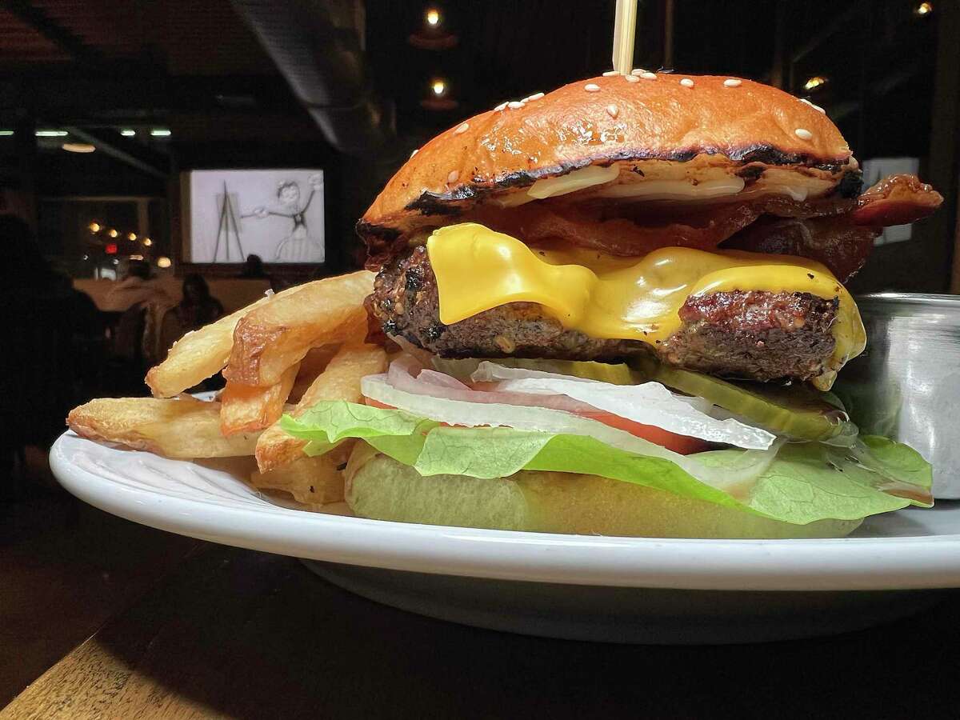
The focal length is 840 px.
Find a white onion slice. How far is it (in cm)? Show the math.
Position in the image: (566, 426)
Edges: (361, 388), (764, 471)
Span in the image = √((764 - 361)² + (471 - 388)²) = 411 px
Real span ≈ 8.9 cm
Depth = focal length × real span / span in the image = 840 × 8.9 / 411 = 18.2 cm
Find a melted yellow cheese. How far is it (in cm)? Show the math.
Position in the image: (619, 284)
Edges: (435, 269), (854, 303)
Span in the image = √((854 - 435)² + (303 - 269)²) = 420 px
Real span ≈ 9.3 cm
Depth = focal length × real span / span in the image = 840 × 9.3 / 420 = 18.6 cm
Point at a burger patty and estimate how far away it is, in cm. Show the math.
Position in the image: (693, 346)
Edges: (370, 311), (831, 342)
Span in the image = √((831 - 370)² + (342 - 311)²) = 462 px
Real span ≈ 10.3 cm
Depth = focal length × real span / span in the image = 840 × 10.3 / 462 = 18.7 cm
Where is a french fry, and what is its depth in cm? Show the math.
Position in the image: (160, 426)
Edges: (68, 414), (254, 440)
Span in the image = √((254 - 68)² + (440 - 414)²) = 188 px
Real span ≈ 4.8 cm
Depth = focal length × real span / span in the image = 840 × 4.8 / 188 = 21.4 cm
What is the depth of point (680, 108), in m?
0.19
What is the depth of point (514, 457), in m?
0.17
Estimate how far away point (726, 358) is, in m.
0.19
